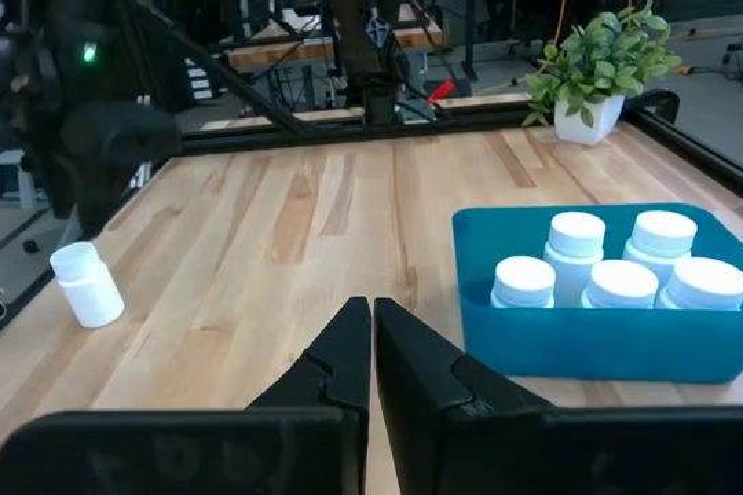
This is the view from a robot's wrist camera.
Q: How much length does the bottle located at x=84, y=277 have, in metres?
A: Somewhere around 0.078 m.
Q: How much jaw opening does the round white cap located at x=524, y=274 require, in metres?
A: Probably around 0.036 m.
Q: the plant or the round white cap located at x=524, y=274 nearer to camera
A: That's the round white cap.
